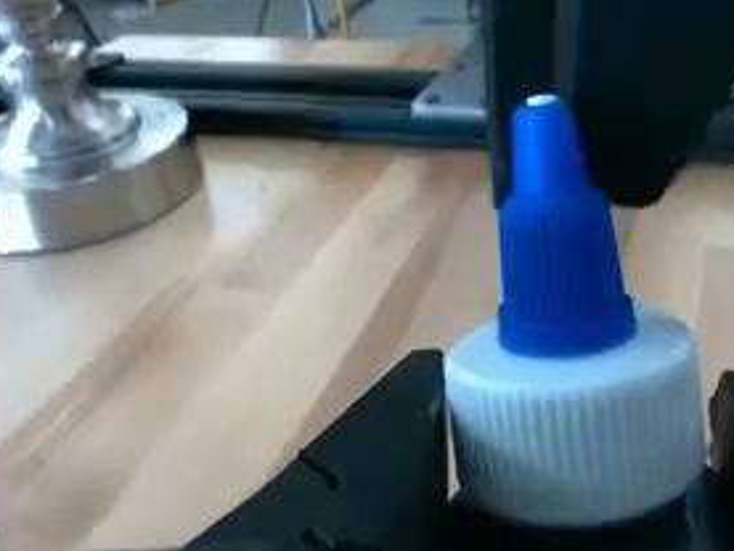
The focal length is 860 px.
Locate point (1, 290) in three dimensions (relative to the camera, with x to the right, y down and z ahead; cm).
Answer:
(-16.6, 0.6, 43.4)

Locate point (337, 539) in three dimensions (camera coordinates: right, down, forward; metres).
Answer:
(-0.002, 0.019, 0.064)

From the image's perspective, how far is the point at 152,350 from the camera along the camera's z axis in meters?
0.373

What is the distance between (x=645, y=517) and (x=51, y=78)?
1.439 feet

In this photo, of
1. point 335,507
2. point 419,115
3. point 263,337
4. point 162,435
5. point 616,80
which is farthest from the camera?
point 419,115

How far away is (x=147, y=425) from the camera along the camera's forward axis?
1.094 feet

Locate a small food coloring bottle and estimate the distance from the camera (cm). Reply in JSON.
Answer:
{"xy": [571, 374], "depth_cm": 8.3}

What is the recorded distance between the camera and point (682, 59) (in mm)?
89

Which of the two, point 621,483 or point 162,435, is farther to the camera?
point 162,435

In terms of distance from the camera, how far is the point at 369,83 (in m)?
0.554

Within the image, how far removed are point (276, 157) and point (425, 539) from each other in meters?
0.474

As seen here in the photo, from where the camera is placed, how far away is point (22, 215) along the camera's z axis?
451 mm

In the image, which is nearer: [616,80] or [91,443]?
[616,80]

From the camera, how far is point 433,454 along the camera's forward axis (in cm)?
7.8

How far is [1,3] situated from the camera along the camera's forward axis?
0.431 m

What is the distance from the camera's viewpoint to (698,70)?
3.52 inches

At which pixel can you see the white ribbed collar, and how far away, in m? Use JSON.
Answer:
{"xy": [576, 427], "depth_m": 0.081}

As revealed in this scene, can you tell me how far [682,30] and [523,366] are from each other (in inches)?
1.59

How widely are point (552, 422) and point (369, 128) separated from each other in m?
0.450
